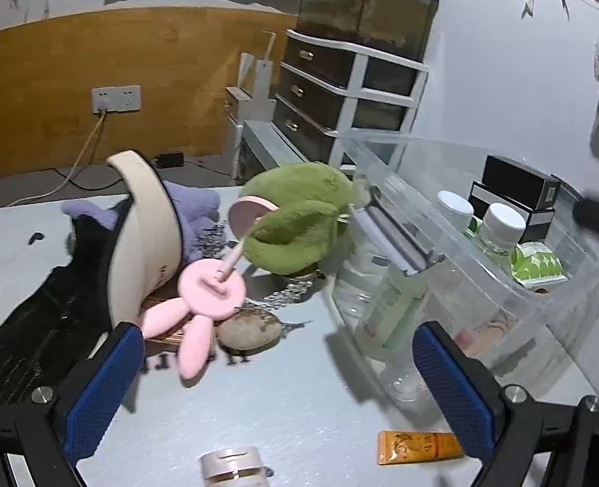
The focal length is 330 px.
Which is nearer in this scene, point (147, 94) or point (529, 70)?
point (529, 70)

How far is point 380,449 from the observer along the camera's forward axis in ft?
0.86

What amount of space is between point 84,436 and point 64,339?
0.26 metres

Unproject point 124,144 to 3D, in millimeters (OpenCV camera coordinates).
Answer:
(-575, -326, 931)

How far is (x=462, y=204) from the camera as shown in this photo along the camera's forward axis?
0.26 m

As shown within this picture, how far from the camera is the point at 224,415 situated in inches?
10.60

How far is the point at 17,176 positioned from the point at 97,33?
0.55 meters

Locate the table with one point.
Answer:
(305, 409)

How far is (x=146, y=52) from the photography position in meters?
0.79

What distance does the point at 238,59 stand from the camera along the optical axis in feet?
3.00

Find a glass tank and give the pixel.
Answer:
[366, 1]

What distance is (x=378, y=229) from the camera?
256 mm

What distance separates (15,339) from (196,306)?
0.21 metres

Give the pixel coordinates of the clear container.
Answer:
[490,272]

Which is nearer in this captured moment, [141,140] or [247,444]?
[247,444]

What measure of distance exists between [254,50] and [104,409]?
42.45 inches

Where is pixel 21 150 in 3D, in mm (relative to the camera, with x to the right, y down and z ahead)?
(-921, -305, 764)

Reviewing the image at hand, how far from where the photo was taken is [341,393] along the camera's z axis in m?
0.31

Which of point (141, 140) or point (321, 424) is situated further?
point (141, 140)

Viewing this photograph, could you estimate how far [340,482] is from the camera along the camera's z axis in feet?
0.77

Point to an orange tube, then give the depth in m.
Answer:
(419, 446), 0.258 m
